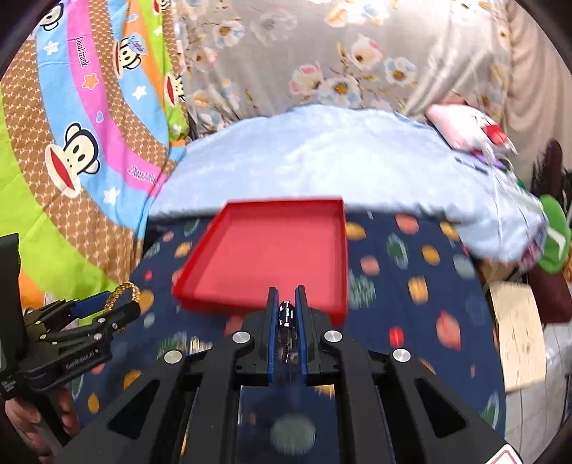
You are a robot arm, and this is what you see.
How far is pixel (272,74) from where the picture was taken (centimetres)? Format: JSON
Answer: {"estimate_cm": 86.9}
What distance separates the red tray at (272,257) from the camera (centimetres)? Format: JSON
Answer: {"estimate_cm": 38.2}
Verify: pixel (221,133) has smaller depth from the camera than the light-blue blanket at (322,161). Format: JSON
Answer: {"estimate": false}
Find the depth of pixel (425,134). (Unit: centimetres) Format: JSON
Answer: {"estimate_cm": 76.8}
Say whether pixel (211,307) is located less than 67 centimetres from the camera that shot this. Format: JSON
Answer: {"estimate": true}
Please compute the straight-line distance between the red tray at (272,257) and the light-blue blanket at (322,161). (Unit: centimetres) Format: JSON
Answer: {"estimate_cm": 34.9}
